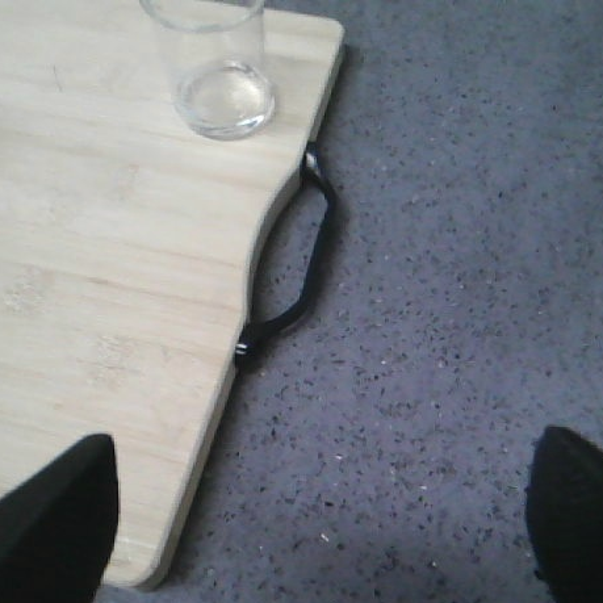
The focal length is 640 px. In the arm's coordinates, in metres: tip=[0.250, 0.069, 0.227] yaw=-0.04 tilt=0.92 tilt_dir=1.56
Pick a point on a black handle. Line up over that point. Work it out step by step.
Black handle: at (256, 334)
Where the gripper would land: (351, 580)
Offset right in the image ≈ -0.031 m
Offset up in the image ≈ 0.084 m
Image right, in the arm's axes = (cos(yaw), sin(yaw)) = (cos(-0.04), sin(-0.04)) = (0.999, -0.040)
Image up, in the arm's axes = (-sin(yaw), cos(yaw)) = (0.040, 0.999)
Move = offset right × image right + offset up × image up = -0.031 × (0.999, -0.040) + 0.084 × (0.040, 0.999) = (-0.028, 0.085) m
Target = tip + move = (0.250, 0.069) + (-0.028, 0.085) = (0.222, 0.154) m
Distance to move = √((-0.028)² + 0.085²) = 0.089 m
Lined up before the move (within 0.02 m)? 0.089 ≥ 0.02, so no
